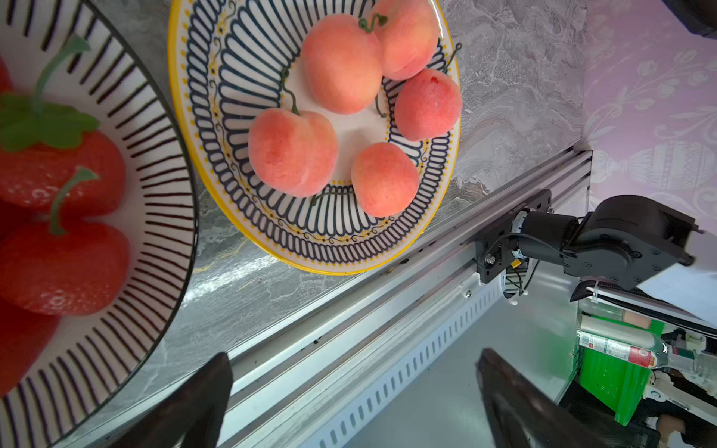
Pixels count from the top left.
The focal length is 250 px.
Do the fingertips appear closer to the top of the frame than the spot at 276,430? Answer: Yes.
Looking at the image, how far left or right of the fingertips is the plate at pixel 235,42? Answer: Left: 6.7 cm.
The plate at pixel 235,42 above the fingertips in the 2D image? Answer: Yes.
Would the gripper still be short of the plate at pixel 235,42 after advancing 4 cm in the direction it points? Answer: Yes.
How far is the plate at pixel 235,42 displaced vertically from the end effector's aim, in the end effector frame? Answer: Up: 10.8 cm.
